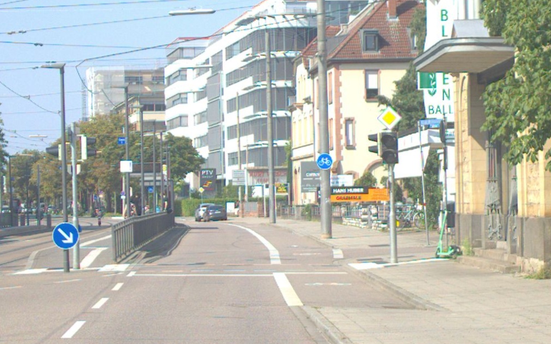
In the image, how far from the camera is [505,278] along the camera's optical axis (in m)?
34.2

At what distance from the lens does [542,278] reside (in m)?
33.2

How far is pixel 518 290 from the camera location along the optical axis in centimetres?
3024

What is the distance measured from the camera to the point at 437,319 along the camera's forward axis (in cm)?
2457

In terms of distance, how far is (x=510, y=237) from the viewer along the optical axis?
1581 inches

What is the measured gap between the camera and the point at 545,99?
26.9 meters

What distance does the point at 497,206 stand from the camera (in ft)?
137

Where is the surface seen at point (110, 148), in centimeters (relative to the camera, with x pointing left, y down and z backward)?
(388, -55, -4459)

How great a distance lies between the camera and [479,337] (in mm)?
20568

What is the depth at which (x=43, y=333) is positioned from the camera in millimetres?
22853
